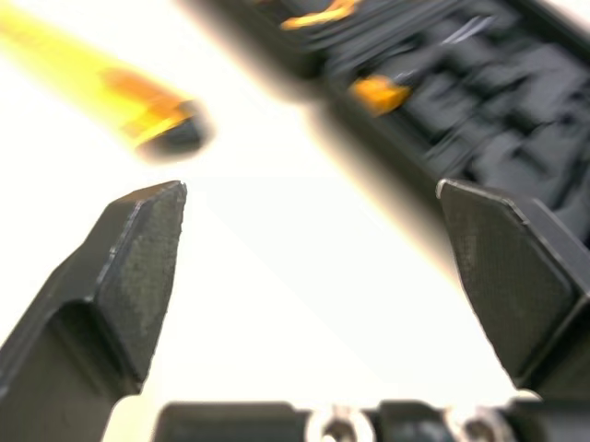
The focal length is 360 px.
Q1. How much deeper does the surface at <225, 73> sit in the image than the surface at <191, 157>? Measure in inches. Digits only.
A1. 1.4

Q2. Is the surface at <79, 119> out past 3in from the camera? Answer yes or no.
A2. yes

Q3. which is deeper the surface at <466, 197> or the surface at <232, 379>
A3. surface at <232, 379>

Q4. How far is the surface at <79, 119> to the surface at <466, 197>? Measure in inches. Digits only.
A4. 7.4

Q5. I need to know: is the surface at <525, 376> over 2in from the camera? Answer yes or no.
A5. yes

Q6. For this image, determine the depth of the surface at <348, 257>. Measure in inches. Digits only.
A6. 6.7

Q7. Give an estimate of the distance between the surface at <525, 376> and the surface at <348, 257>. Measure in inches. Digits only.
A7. 4.2

